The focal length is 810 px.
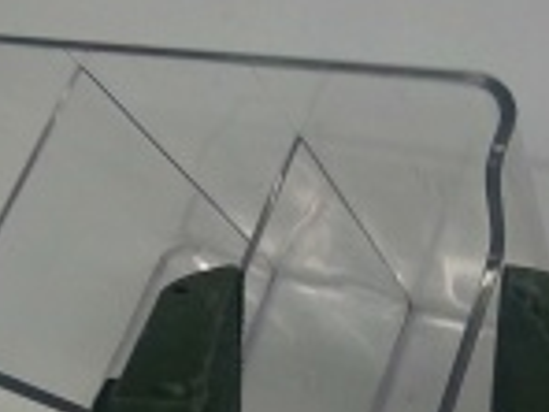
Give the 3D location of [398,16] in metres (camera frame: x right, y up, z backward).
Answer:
(0.040, 0.060, -0.265)

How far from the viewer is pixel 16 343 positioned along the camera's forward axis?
26.5cm

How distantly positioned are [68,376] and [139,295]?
0.033 metres

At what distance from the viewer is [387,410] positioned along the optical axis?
0.200m

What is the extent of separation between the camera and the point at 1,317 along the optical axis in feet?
0.897

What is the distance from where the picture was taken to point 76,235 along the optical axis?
277 mm

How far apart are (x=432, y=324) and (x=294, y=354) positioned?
3.9 cm

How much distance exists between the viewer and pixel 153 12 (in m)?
0.320

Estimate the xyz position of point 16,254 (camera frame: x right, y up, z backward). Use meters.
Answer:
(-0.090, -0.017, -0.286)

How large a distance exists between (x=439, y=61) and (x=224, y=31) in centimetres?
8.5

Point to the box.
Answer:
[72, 191]

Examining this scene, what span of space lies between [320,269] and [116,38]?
0.476 ft

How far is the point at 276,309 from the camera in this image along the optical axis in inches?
9.01

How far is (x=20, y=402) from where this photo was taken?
25.2cm

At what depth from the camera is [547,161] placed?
216 mm
